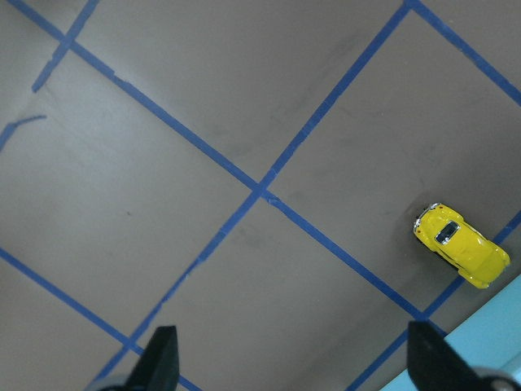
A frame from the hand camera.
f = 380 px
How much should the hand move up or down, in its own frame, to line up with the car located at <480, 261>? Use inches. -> 1.1in down
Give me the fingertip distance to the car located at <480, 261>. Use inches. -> approx. 12.0in
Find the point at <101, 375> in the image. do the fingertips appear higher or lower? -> higher
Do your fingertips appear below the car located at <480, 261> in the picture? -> yes
